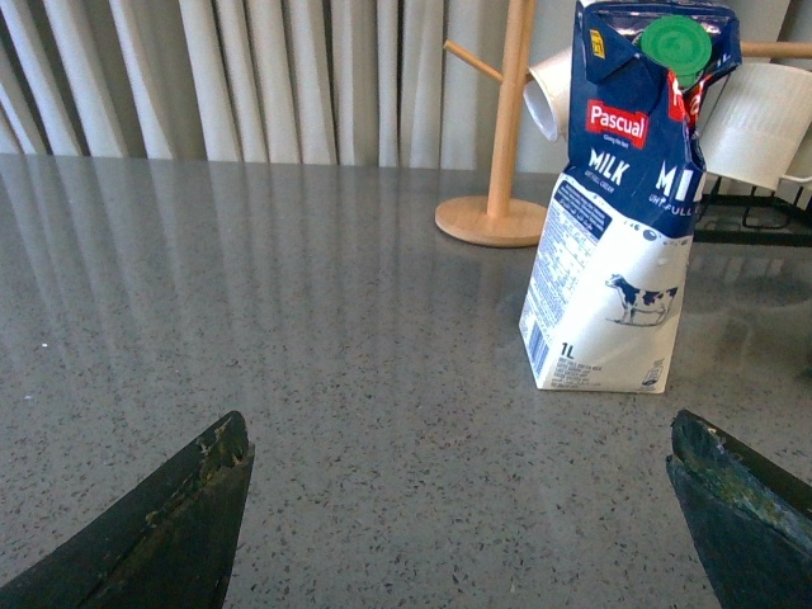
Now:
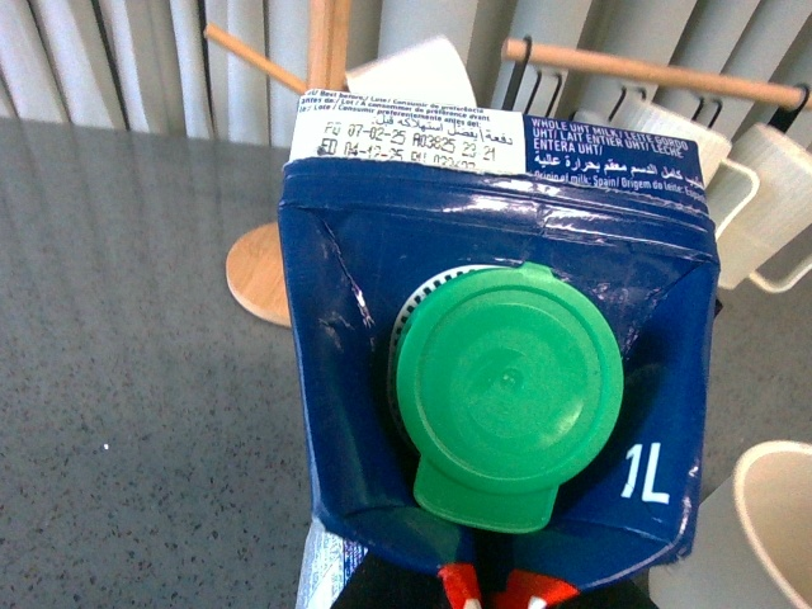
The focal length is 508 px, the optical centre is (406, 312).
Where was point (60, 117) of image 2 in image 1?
[296, 160]
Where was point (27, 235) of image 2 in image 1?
[300, 208]
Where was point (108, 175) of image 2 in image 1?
[336, 183]
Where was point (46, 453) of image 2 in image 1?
[357, 289]
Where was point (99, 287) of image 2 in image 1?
[354, 229]
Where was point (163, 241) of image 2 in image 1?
[385, 211]
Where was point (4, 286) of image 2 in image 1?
[298, 228]
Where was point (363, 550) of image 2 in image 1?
moved
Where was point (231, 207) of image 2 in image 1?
[424, 196]
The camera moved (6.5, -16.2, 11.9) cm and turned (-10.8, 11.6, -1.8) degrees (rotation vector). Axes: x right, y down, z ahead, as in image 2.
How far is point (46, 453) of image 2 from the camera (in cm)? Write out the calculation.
Same point in image 1: (357, 289)
Lens distortion: small
With the camera's turn undone = (357, 289) rotated by (10.8, -11.6, 1.8) degrees = (249, 184)
Disparity in y = 184 - 453 = -269 px
Pixels from centre = 184 - 312 = -128 px
Depth = (focal length * move down - pixels from centre * move ahead) / disparity = (508 * (-16.2) - (-128) * 11.9) / (-269) = (-8229.6 - (-1523.2)) / (-269) = -6706.4 / (-269) = 24.9 cm
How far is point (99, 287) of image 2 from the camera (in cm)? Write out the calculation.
Same point in image 1: (354, 229)
Lens distortion: small
With the camera's turn undone = (354, 229) rotated by (10.8, -11.6, 1.8) degrees = (245, 116)
Disparity in y = 116 - 287 = -171 px
Pixels from centre = 116 - 312 = -196 px
Depth = (focal length * move down - pixels from centre * move ahead) / disparity = (508 * (-16.2) - (-196) * 11.9) / (-171) = (-8229.6 - (-2332.4)) / (-171) = -5897.2 / (-171) = 34.5 cm
